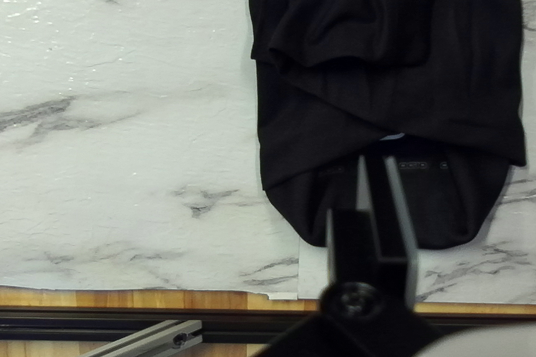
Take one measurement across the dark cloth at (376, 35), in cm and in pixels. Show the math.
Physical span ≈ 18.6 cm
Endpoints: (254, 41), (521, 30)
Apparent span = √((521 - 254)² + (41 - 30)²) = 267 px
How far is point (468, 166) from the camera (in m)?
0.476
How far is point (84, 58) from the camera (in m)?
0.473
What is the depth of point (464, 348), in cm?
7.8
